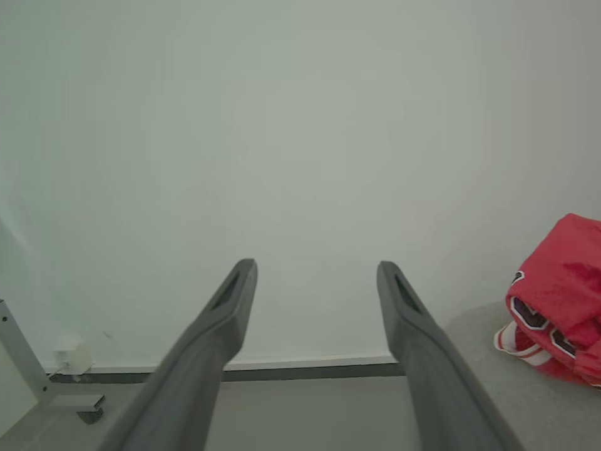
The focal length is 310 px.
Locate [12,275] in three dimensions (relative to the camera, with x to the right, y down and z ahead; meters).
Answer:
(-0.845, 0.146, 0.909)

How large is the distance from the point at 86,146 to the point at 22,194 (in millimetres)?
257

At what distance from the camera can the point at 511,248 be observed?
1.947 feet

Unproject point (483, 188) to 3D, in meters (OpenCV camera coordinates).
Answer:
(0.352, -0.073, 0.574)

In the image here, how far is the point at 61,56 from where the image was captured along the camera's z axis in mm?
675

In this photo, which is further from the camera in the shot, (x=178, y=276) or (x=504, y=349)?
(x=178, y=276)

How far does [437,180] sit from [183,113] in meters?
0.530

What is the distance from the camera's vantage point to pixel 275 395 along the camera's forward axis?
0.772m

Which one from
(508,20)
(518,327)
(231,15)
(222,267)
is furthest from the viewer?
(222,267)

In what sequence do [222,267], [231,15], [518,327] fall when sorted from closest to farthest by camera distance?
[518,327], [231,15], [222,267]

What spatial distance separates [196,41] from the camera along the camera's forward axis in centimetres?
61.1

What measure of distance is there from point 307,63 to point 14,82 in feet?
2.185

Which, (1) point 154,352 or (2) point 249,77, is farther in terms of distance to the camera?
(1) point 154,352

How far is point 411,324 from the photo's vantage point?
7.8 centimetres

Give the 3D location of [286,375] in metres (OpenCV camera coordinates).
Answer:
(-0.041, 0.407, 0.806)

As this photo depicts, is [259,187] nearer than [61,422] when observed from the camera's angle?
Yes

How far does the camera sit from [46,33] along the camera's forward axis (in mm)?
664

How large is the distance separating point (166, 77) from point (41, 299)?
761mm

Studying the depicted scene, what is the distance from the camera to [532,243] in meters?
0.579

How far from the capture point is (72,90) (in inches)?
27.29

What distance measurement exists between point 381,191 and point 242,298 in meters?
0.565

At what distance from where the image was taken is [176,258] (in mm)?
769

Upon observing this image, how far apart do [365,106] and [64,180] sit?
2.381ft
